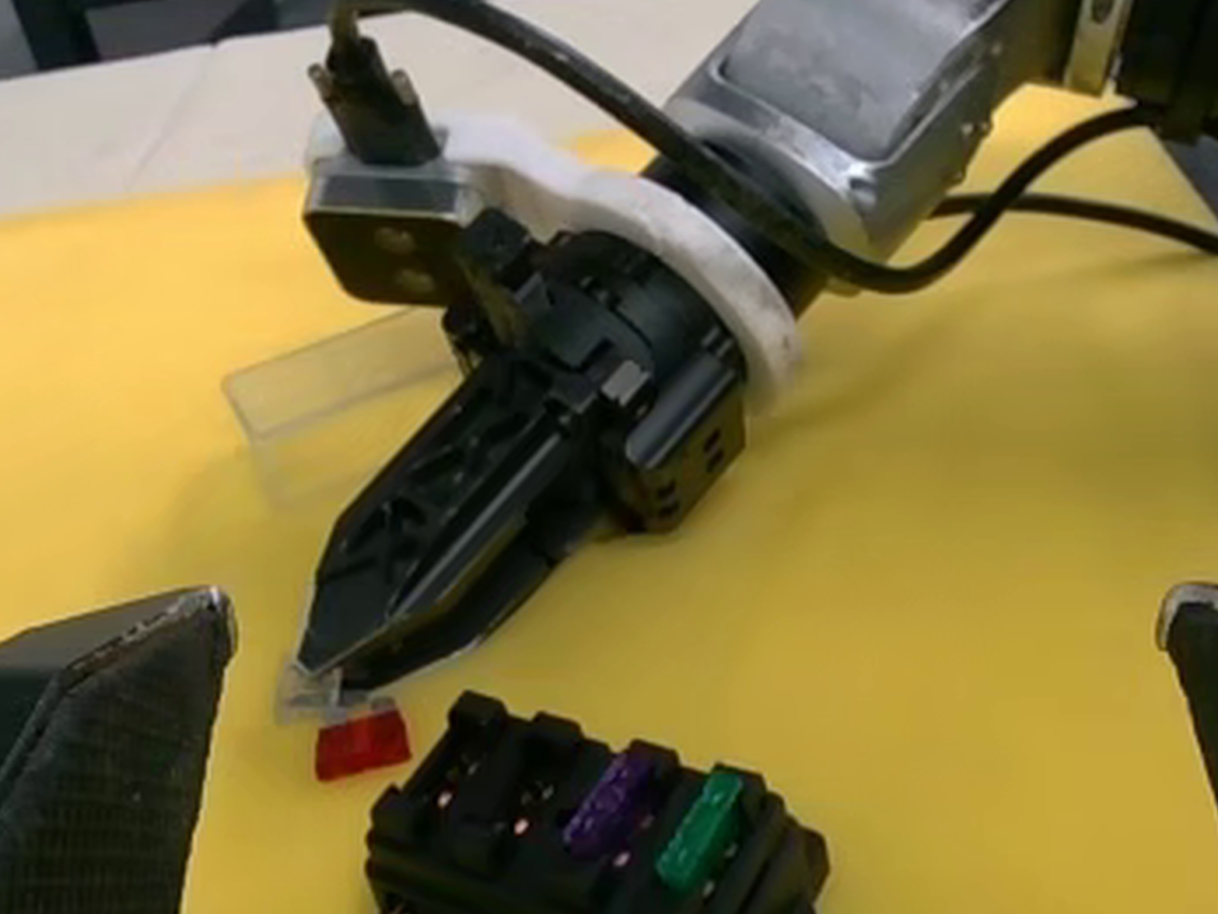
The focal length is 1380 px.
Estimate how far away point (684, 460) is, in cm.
28.7
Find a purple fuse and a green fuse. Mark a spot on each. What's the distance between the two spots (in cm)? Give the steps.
Purple fuse: pixel (607, 807), depth ≈ 20.6 cm
Green fuse: pixel (705, 831), depth ≈ 19.6 cm
Gap in the image plane ≈ 1.4 cm
Depth gap = 20.6 - 19.6 = 1.0 cm
Distance = sqrt(gap in the image plane^2 + depth gap^2) = sqrt(1.4^2 + 1.0^2) = 1.7 cm
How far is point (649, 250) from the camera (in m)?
0.29
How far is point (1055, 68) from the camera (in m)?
0.30
